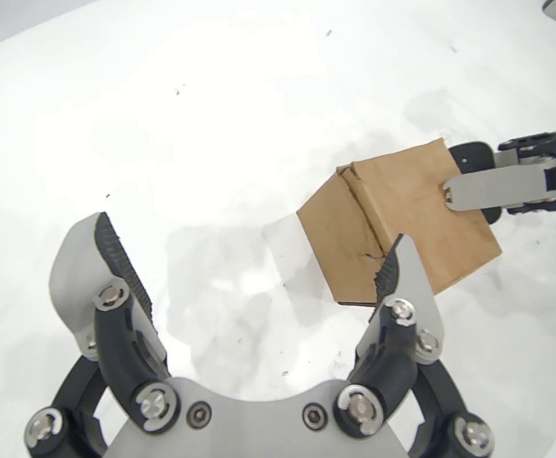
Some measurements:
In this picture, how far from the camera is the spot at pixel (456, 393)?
approx. 77 millimeters
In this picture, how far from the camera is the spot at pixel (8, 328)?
approx. 161 millimeters
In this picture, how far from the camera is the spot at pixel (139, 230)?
approx. 197 millimeters
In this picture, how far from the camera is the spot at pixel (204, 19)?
approx. 257 millimeters
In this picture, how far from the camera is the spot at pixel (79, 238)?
approx. 78 millimeters
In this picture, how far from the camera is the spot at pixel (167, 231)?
approx. 202 millimeters
